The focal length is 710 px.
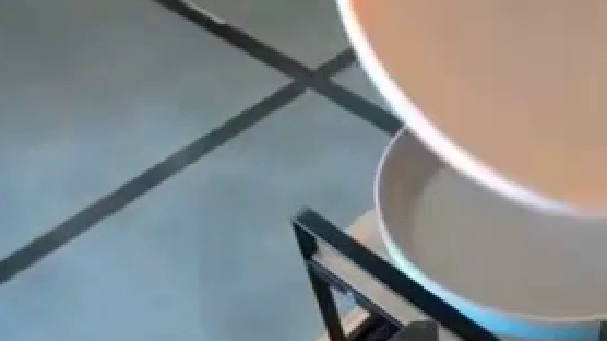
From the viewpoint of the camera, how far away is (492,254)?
36.6cm

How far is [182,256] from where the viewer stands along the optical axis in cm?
182.1

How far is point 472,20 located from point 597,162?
0.242ft

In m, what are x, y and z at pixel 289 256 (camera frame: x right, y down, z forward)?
(-0.028, 0.210, 1.752)

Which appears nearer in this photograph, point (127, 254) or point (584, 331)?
point (584, 331)

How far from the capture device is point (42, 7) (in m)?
2.919

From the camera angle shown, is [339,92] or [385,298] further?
[339,92]

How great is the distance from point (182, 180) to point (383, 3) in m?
1.817

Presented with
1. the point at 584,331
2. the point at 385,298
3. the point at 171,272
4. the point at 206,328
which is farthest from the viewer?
the point at 171,272

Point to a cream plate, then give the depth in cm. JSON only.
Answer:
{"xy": [549, 259], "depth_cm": 35.6}

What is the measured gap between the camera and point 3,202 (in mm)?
2099

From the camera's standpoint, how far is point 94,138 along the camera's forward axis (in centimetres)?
225.2

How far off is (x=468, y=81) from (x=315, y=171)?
5.664ft

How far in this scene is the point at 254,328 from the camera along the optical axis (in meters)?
1.607

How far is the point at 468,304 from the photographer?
308 mm

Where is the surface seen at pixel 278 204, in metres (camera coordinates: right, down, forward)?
(-0.057, 0.090, 1.903)

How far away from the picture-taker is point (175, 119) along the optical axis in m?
2.268

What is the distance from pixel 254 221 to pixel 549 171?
165.7 cm
